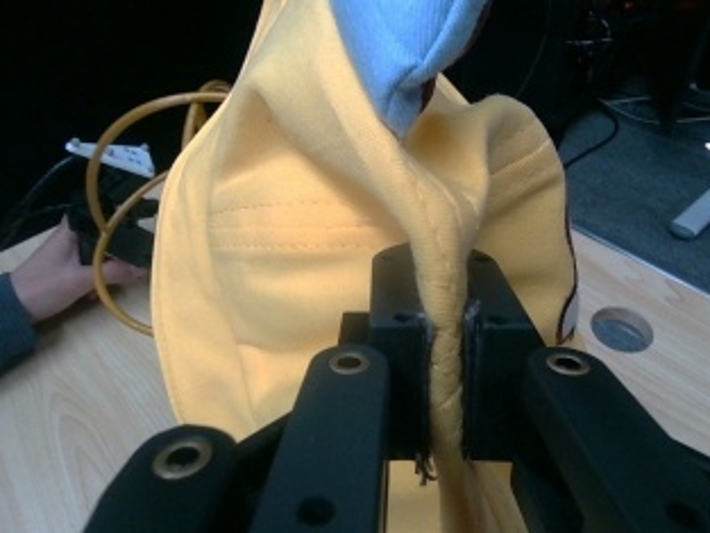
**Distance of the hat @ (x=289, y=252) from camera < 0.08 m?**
No.

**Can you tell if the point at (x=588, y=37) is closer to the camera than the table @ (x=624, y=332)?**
No.

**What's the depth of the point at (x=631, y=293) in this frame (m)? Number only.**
0.438

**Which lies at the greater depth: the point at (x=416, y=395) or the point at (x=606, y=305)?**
point at (x=606, y=305)

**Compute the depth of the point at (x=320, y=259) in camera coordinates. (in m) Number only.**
0.128

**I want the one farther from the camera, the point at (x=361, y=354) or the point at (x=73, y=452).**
point at (x=73, y=452)

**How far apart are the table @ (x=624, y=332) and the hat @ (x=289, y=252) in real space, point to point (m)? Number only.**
0.391

